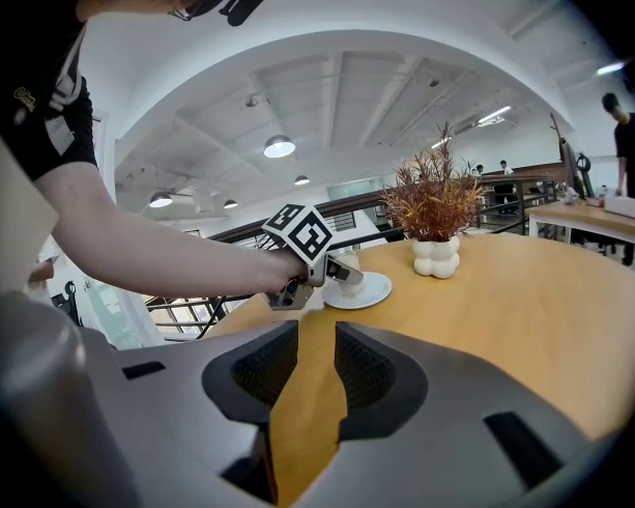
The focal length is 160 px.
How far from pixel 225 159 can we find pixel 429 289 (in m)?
5.544

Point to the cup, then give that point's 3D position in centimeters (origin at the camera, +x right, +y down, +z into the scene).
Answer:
(350, 290), at (6.7, 7.5, 31.2)

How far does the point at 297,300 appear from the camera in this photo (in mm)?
248

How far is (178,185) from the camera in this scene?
351.2 cm

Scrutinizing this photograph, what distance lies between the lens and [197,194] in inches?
136.77

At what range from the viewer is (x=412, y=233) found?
0.995 ft

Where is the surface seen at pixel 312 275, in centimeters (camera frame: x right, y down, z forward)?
(-0.8, 3.1, 23.0)

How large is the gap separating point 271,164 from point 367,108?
3.771m

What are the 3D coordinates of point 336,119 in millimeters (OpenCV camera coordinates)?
(538, -3937, 3727)

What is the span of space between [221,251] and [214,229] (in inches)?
281.29

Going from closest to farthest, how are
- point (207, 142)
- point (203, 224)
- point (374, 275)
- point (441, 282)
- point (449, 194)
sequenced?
point (449, 194) → point (441, 282) → point (374, 275) → point (207, 142) → point (203, 224)

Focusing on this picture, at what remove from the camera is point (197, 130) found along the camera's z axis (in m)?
2.254

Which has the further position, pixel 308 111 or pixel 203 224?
pixel 203 224

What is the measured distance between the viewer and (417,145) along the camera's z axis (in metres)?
5.122

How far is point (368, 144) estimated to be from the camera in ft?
17.113

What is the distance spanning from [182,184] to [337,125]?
16.704 feet

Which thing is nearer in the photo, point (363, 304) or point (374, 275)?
point (363, 304)

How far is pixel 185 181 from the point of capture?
372.9cm
